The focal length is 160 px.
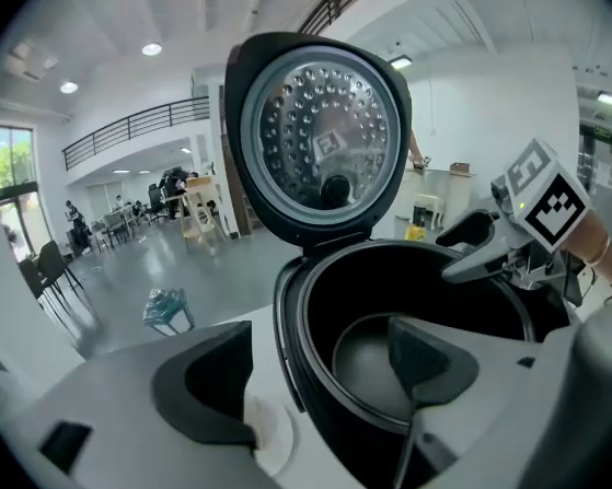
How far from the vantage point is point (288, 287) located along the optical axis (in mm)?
158

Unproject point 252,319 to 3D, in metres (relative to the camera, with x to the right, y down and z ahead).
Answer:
(-0.130, 0.180, 0.372)

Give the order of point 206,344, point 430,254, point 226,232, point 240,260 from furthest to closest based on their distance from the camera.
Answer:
point 226,232
point 240,260
point 430,254
point 206,344

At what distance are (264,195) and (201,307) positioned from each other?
4.648 ft

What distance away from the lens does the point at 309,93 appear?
14.8 cm

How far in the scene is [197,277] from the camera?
152.9 centimetres

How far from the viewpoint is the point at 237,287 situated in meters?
1.374

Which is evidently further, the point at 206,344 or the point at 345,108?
the point at 345,108

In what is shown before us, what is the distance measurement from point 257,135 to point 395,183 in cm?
22.3

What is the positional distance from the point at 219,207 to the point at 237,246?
23.34 inches

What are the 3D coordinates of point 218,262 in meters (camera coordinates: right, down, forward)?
(-0.959, 0.192, 1.720)

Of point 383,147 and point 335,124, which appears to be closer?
point 335,124

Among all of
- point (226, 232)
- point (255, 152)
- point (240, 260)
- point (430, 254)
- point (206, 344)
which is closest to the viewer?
point (206, 344)

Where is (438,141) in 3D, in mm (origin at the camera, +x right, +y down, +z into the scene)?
(1848, -1480, 1683)

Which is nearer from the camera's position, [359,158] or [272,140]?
[272,140]

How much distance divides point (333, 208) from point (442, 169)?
264.0 cm

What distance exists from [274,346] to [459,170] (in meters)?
2.426

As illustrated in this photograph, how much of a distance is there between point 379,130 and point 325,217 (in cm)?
15.6

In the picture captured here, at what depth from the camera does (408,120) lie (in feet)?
0.629

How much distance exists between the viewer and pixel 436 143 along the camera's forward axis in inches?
67.90

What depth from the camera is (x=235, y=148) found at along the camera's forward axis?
146 millimetres

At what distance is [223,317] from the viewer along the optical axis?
1120mm

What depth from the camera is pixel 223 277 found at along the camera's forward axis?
1.496 m
